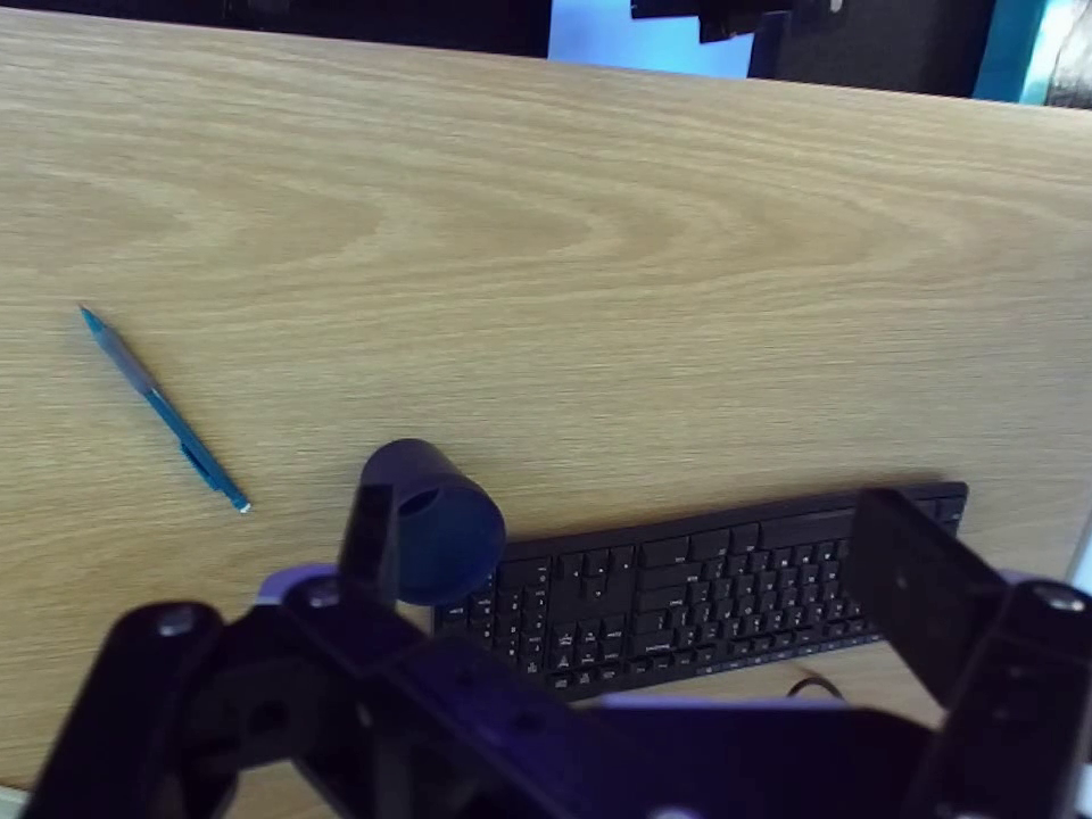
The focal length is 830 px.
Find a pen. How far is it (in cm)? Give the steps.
Position in the image: (106, 337)
Endpoints: (80, 304), (243, 512)
Span in the image = sqrt((243 - 80)^2 + (512 - 304)^2) = 264 px
True span ≈ 14.4 cm
Depth = focal length * true span / span in the image = 830 * 14.4 / 264 = 45.3 cm
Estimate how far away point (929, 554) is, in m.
0.134
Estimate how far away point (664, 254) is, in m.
0.505
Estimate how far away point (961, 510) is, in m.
0.659
